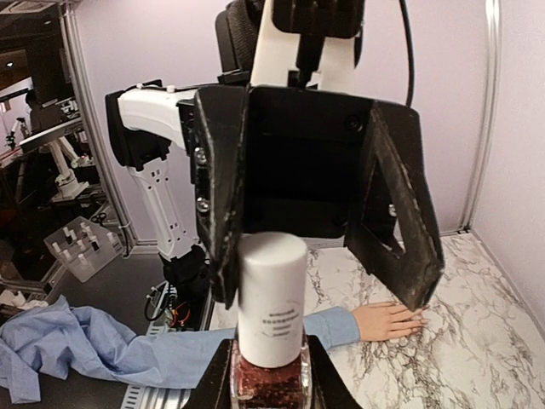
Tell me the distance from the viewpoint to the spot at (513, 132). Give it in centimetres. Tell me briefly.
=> The camera sees the spot at (513, 132) at a depth of 52.0 cm.
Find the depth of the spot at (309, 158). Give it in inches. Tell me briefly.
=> The camera sees the spot at (309, 158) at a depth of 5.1 in.
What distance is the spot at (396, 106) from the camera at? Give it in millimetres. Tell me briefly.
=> The spot at (396, 106) lies at roughly 111 mm from the camera.
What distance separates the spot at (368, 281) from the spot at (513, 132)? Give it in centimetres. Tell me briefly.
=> The spot at (513, 132) lies at a distance from the spot at (368, 281) of about 51.5 cm.
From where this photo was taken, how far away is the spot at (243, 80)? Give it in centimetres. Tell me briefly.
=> The spot at (243, 80) has a depth from the camera of 20.3 cm.
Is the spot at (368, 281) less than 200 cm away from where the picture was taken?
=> yes
